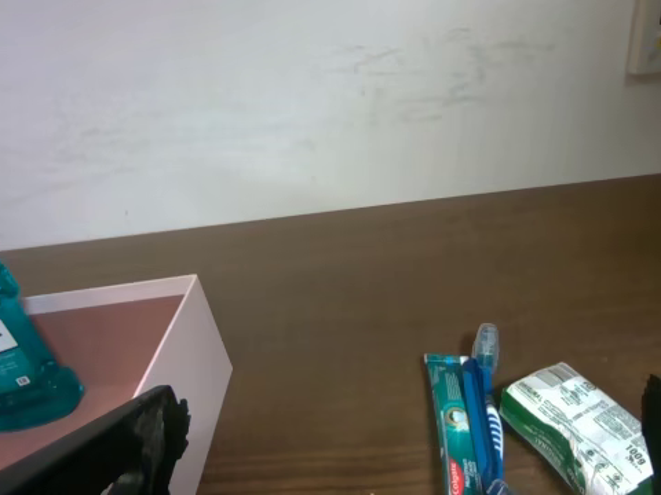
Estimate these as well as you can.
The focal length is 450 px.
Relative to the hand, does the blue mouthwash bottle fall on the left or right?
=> Left.
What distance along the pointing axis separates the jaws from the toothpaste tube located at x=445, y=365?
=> 19.1 centimeters.
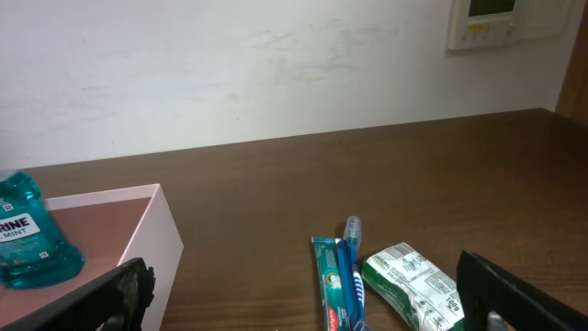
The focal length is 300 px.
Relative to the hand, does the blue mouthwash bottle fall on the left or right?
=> Left.
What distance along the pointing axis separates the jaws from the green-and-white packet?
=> 10.9 centimeters.
